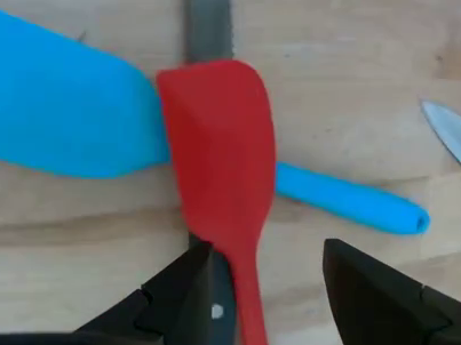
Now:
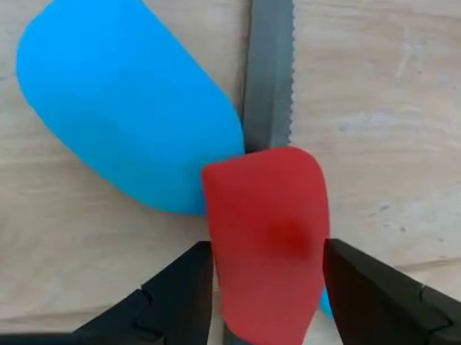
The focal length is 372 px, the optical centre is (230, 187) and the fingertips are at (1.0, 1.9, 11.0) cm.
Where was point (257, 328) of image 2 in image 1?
[216, 229]
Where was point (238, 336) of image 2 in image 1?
[199, 239]
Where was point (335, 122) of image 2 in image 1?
[279, 50]
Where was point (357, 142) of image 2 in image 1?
[300, 68]
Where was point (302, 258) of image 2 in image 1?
[253, 165]
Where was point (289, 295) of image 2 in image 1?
[243, 198]
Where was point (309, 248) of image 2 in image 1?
[259, 156]
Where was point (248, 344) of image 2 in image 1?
[209, 247]
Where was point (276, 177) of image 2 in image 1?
[223, 85]
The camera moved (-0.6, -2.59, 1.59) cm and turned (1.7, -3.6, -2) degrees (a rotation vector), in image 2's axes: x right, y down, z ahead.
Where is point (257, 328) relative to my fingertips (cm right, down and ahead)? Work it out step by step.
In image 1: (216, 229)
Lens distortion: small
With the camera's turn undone = (216, 229) rotated by (-1.7, 3.6, 2) degrees = (238, 240)
Shift in y = 240 - 328 = -88 px
Pixels from centre = 240 - 187 = 53 px
Depth = (focal length * move down - pixels from centre * move ahead) / shift = (372 * (-2.59) - 53 * 1.59) / (-88) = (-963.48 - 84.27) / (-88) = -1047.75 / (-88) = 11.9 cm
Right of the camera = (x - centre x) * depth / focal length = (257 - 230) * 11.9 / 372 = 0.9 cm
Down from the camera = (y - centre y) * depth / focal length = (328 - 187) * 11.9 / 372 = 4.5 cm
From the fingertips = (right, down, depth) - fingertips = (0.9, 4.5, 11.9) - (1.0, 1.9, 11.0) = (-0.1, 2.6, 0.9) cm
If I closed now, would that point be between the fingertips? no
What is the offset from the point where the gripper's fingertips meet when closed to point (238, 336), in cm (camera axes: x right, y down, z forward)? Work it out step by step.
In image 1: (199, 239)
Lens distortion: small
With the camera's turn undone = (199, 239) rotated by (-1.7, 3.6, 2) degrees = (220, 249)
Shift in y = 249 - 336 = -87 px
Pixels from centre = 249 - 187 = 62 px
Depth = (focal length * move down - pixels from centre * move ahead) / shift = (372 * (-2.59) - 62 * 1.59) / (-87) = (-963.48 - 98.58) / (-87) = -1062.06 / (-87) = 12.2 cm
Right of the camera = (x - centre x) * depth / focal length = (238 - 230) * 12.2 / 372 = 0.3 cm
Down from the camera = (y - centre y) * depth / focal length = (336 - 187) * 12.2 / 372 = 4.9 cm
From the fingertips = (right, down, depth) - fingertips = (0.3, 4.9, 12.2) - (1.0, 1.9, 11.0) = (-0.7, 3.0, 1.2) cm
If I closed now, would that point be between the fingertips? no
